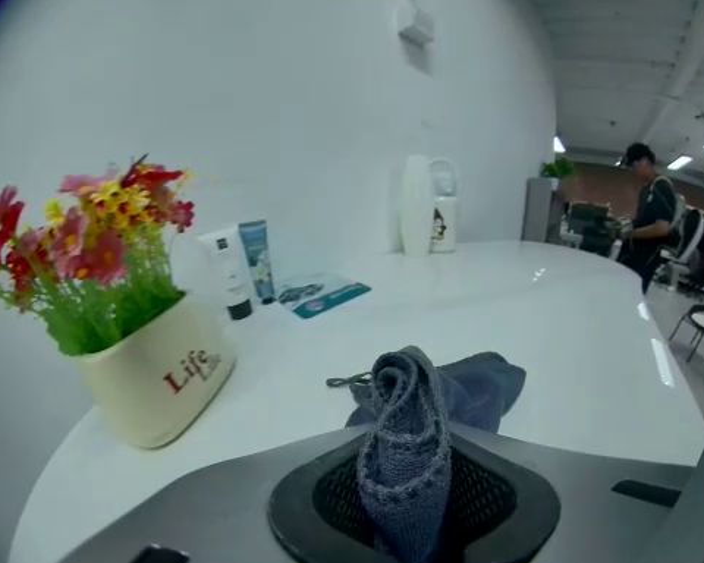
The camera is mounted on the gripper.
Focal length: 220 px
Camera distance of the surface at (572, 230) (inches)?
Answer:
The surface at (572, 230) sits about 92.0 in away.
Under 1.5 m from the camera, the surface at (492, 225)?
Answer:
yes
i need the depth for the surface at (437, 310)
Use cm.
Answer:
Maybe 25.2 cm.
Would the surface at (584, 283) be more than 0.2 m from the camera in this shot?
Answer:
yes
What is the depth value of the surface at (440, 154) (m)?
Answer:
Maybe 0.547 m.
